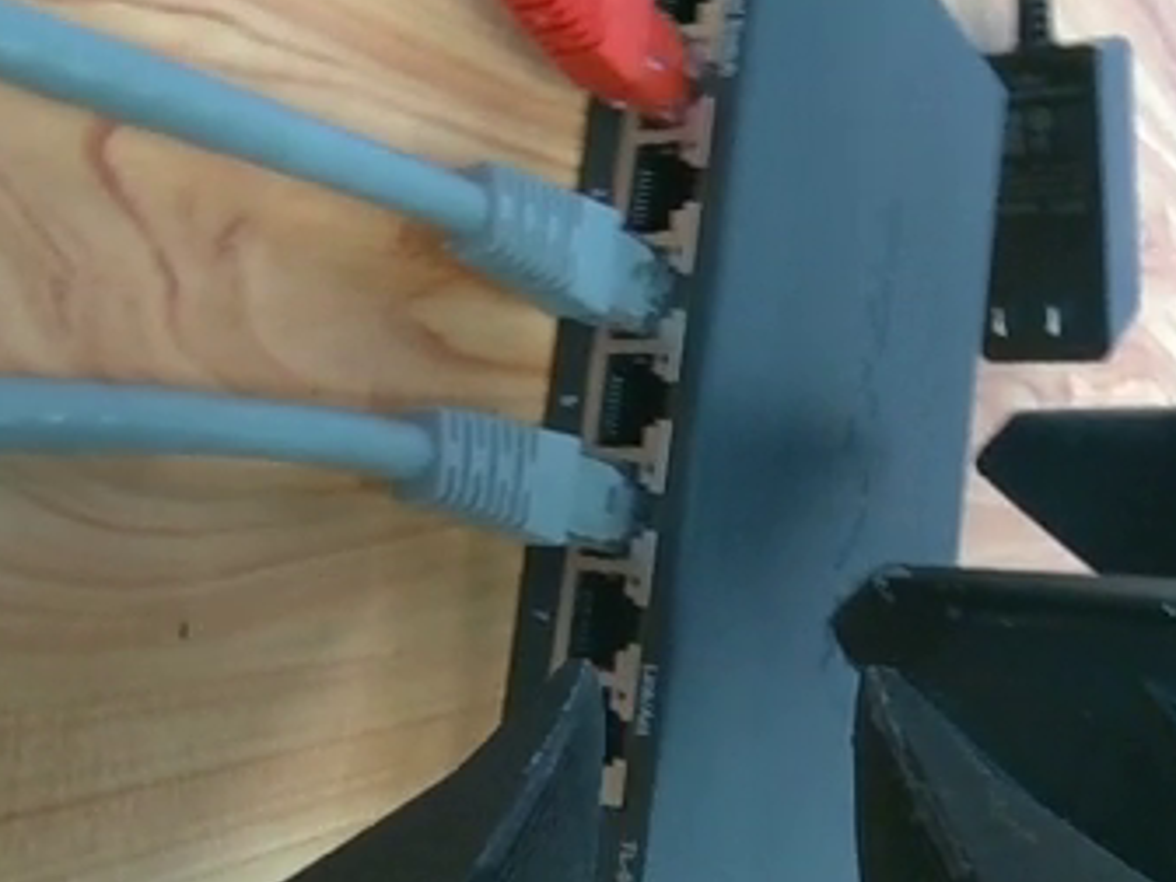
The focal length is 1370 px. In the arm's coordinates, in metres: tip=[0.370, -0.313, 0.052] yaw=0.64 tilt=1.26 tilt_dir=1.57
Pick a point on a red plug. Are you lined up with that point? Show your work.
Red plug: at (589, 12)
Going straight down, the gripper lands at: (432, 692)
Error right in the image ≈ 0.004 m
Error up in the image ≈ 0.082 m
Image right, in the arm's axes = (cos(yaw), sin(yaw)) = (cos(0.64), sin(0.64)) = (0.802, 0.597)
Image up, in the arm's axes = (-sin(yaw), cos(yaw)) = (-0.597, 0.802)
Move = error right · image right + error up · image up = 0.004 · (0.802, 0.597) + 0.082 · (-0.597, 0.802) = (-0.046, 0.068) m
Goal = tip + move = (0.370, -0.313) + (-0.046, 0.068) = (0.324, -0.245) m
Distance to move = √((-0.046)² + 0.068²) = 0.082 m
Lined up (within 0.02 m)? 0.082 ≥ 0.02, so no
